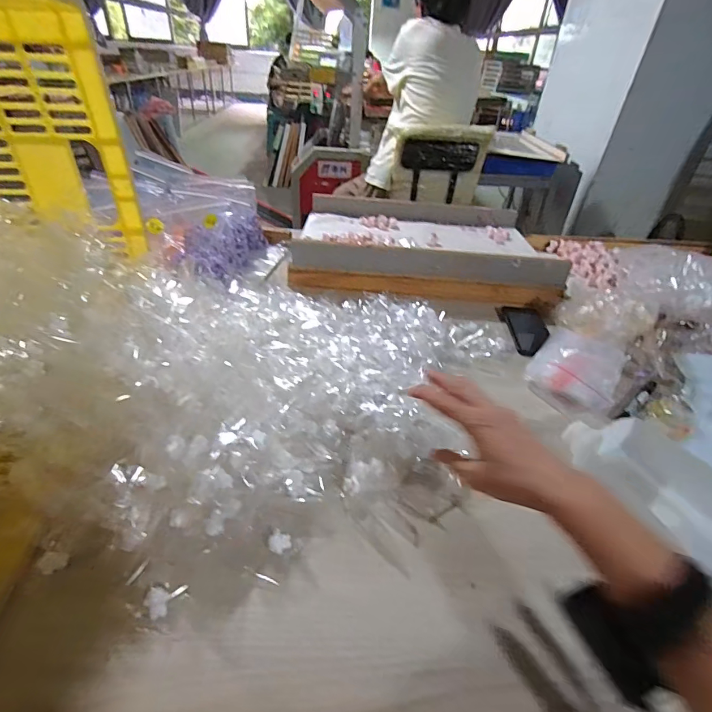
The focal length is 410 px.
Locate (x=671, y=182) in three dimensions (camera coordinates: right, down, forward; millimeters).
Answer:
(1235, -679, 1591)

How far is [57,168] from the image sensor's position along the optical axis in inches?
24.06

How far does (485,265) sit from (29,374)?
30.18 inches

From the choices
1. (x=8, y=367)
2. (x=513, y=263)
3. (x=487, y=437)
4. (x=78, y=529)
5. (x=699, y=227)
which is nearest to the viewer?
(x=487, y=437)

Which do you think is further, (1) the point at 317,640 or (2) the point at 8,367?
(2) the point at 8,367

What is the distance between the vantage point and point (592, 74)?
5.245ft

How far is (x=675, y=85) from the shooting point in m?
1.413

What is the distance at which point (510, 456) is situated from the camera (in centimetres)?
32.6

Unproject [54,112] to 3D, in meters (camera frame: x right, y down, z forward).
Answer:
(-0.431, -0.349, 0.582)

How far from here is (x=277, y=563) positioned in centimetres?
39.8

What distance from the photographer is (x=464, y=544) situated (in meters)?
0.422

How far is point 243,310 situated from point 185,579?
1.143ft

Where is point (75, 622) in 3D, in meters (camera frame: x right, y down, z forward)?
(-0.240, 0.228, 0.348)

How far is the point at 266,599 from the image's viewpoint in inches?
14.78

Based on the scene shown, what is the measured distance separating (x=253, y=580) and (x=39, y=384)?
339 millimetres

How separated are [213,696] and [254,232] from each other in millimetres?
866

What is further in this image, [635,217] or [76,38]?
[635,217]

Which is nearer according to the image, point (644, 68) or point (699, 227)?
point (644, 68)

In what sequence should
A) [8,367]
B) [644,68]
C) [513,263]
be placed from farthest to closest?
[644,68], [513,263], [8,367]

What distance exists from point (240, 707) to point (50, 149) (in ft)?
2.412

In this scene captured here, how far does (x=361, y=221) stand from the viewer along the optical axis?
1064 mm

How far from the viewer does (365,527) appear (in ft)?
1.427

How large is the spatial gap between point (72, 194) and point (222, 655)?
662 millimetres
